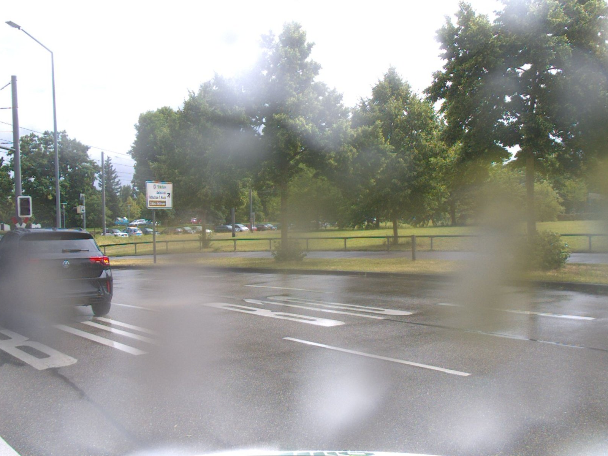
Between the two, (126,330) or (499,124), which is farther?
(499,124)

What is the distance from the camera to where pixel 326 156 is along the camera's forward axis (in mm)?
23267

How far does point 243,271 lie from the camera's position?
22.4m

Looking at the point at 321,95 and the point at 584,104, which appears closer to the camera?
the point at 584,104

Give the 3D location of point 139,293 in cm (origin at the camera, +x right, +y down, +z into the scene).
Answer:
(-278, 104, 1030)

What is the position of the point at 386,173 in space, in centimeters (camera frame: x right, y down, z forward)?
(397, -252, 2966)

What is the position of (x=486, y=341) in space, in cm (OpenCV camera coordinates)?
(236, 140, 798)

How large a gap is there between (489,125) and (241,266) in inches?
405

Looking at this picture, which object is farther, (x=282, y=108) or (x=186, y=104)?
(x=186, y=104)

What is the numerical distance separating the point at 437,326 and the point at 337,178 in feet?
53.0

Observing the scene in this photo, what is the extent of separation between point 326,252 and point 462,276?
13512mm

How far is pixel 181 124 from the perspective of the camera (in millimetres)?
35900

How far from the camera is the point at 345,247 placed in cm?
3048

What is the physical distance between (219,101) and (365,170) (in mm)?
6474

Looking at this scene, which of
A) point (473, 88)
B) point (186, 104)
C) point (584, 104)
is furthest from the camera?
point (186, 104)

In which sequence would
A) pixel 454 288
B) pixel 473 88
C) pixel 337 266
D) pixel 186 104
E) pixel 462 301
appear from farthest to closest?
1. pixel 186 104
2. pixel 337 266
3. pixel 473 88
4. pixel 454 288
5. pixel 462 301

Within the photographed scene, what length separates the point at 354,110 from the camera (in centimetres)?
3014

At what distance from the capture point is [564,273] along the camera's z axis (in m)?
16.1

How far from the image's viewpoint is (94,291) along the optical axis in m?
9.91

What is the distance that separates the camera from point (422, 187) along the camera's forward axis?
96.2 feet

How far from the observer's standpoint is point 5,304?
9.27 m

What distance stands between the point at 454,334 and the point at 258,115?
16.5 m

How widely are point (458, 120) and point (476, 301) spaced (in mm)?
7820
